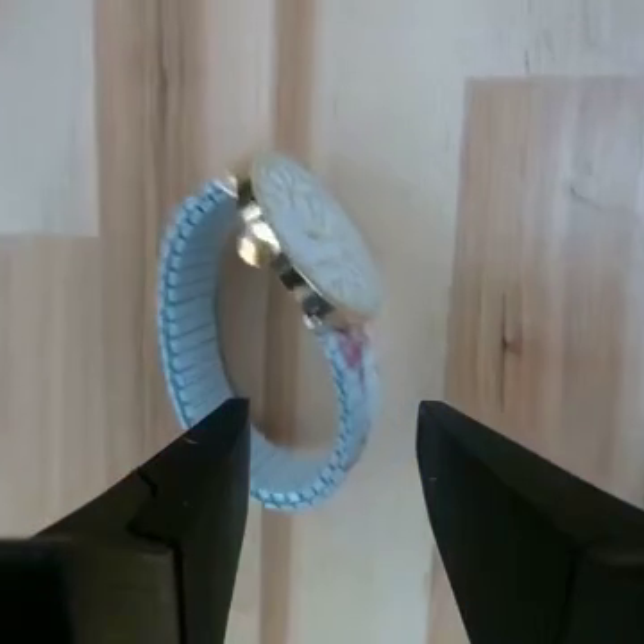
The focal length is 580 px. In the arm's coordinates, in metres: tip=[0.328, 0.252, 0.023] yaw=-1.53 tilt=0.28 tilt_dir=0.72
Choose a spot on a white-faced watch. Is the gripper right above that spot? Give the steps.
White-faced watch: pixel (272, 208)
Going straight down, the gripper lands at: (339, 415)
Error right in the image: about -0.013 m
Error up in the image: about 0.040 m
Image right, in the arm's axes = (cos(yaw), sin(yaw)) = (cos(-1.53), sin(-1.53)) = (0.041, -0.999)
Image up, in the arm's axes = (-sin(yaw), cos(yaw)) = (0.999, 0.041)
Move = error right * image right + error up * image up = -0.013 * (0.041, -0.999) + 0.040 * (0.999, 0.041) = (0.039, 0.015) m
Goal = tip + move = (0.328, 0.252) + (0.039, 0.015) = (0.367, 0.267) m
Distance to move = sqrt(0.039^2 + 0.015^2) = 0.042 m
Lined up (within 0.02 m)? 0.042 >= 0.02, so no
